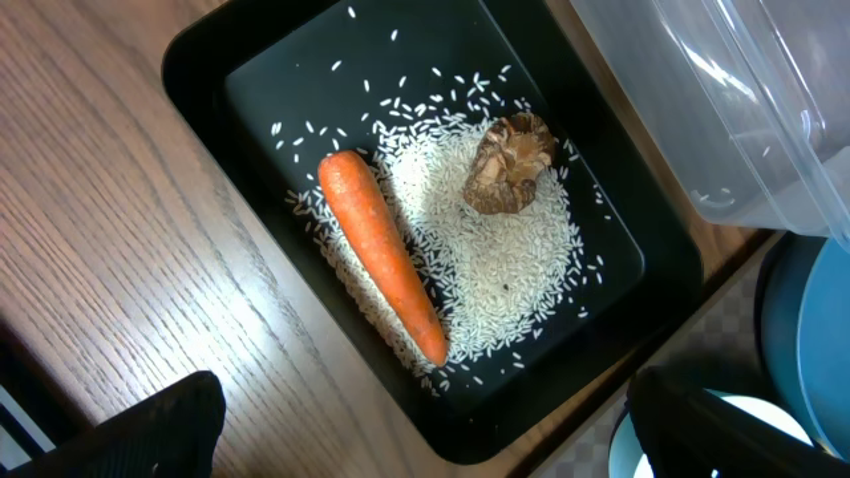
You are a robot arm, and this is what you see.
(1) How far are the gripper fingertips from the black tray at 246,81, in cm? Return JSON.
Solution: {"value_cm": 22.0}
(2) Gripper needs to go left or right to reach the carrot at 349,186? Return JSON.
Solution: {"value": "left"}
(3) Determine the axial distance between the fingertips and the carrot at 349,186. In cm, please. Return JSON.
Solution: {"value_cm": 14.4}
